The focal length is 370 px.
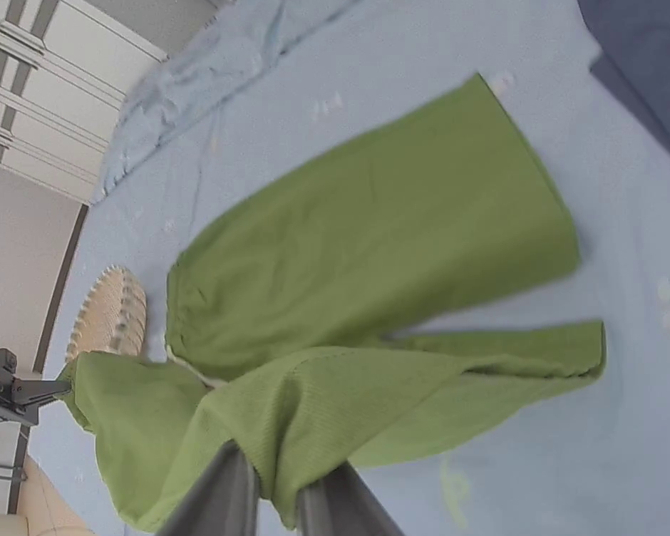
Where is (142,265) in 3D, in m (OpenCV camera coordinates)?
(-0.400, -0.003, 0.706)

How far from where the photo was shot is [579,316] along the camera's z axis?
0.237 metres

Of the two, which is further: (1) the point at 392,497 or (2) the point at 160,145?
(2) the point at 160,145

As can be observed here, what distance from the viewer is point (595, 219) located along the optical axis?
9.70 inches

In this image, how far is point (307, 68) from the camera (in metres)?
0.551

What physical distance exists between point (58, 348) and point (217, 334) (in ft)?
2.855

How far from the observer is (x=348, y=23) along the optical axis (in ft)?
1.710

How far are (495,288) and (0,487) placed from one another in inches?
153.58

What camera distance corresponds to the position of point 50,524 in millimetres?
1861

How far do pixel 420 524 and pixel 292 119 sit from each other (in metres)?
0.516

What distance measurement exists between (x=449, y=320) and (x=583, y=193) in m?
0.142

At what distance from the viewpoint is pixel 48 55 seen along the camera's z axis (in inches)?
42.90

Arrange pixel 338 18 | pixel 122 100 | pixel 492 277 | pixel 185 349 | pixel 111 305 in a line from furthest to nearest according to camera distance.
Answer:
pixel 122 100, pixel 111 305, pixel 338 18, pixel 185 349, pixel 492 277

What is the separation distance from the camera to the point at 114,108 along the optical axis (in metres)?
1.431

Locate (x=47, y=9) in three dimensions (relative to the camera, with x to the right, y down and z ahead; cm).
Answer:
(-101.2, -95.4, 90.1)

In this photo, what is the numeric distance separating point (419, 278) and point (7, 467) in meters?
3.876

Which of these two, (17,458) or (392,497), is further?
(17,458)

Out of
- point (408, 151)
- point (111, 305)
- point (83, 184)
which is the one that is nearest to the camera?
point (408, 151)

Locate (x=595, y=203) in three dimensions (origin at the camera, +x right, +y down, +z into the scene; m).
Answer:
(0.195, -0.045, 0.249)

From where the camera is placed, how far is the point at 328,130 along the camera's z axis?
0.466 metres

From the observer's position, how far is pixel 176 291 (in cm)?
53.7

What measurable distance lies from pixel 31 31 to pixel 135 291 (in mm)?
1317

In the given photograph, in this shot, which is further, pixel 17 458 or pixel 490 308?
pixel 17 458
